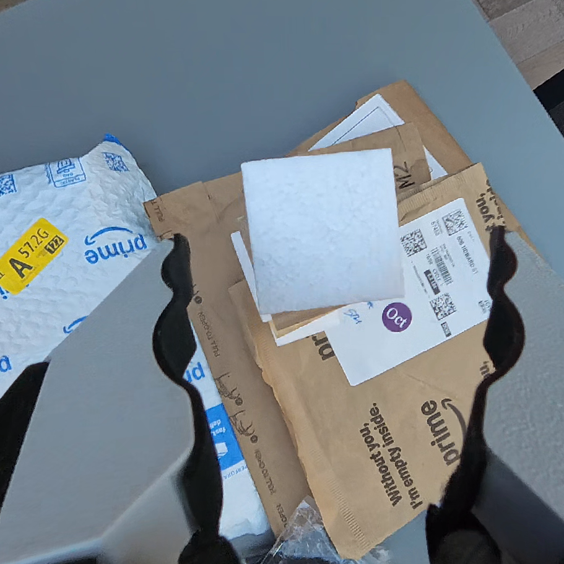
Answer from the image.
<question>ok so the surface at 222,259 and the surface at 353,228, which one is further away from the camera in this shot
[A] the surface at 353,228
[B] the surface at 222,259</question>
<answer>[B] the surface at 222,259</answer>
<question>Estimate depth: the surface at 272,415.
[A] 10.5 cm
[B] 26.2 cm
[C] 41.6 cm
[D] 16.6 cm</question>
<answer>[C] 41.6 cm</answer>
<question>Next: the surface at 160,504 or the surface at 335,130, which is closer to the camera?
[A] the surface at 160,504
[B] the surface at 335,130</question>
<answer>[A] the surface at 160,504</answer>
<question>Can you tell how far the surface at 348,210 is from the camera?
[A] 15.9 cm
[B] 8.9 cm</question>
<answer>[A] 15.9 cm</answer>
